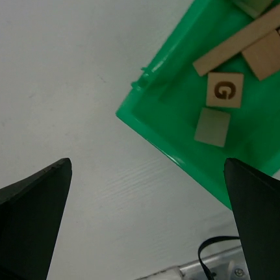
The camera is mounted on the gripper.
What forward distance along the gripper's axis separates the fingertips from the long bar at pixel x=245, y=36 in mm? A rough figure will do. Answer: 108 millimetres.
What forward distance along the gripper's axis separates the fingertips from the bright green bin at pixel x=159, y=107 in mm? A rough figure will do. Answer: 100 millimetres.
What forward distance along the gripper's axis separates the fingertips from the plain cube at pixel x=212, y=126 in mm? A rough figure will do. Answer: 74 millimetres.
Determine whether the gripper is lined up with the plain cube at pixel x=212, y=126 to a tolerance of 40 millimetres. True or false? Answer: False.
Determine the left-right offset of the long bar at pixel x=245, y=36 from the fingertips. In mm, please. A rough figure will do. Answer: 78 millimetres to the right.
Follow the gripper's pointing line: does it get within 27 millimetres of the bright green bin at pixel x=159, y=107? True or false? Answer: False.
